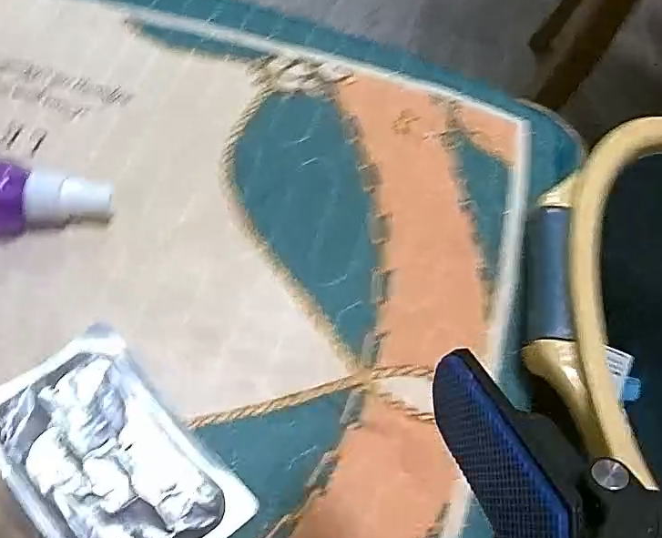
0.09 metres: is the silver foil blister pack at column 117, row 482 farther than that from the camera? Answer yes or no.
yes

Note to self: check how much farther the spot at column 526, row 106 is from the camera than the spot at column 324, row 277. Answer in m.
around 0.070 metres

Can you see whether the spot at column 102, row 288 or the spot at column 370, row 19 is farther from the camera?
the spot at column 370, row 19

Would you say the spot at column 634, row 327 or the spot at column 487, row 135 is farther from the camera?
the spot at column 634, row 327

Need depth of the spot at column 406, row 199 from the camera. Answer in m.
around 0.264 metres

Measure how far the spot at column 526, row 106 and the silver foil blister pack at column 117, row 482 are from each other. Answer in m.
around 0.288 metres

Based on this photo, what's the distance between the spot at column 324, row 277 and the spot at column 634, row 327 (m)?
around 0.331 metres

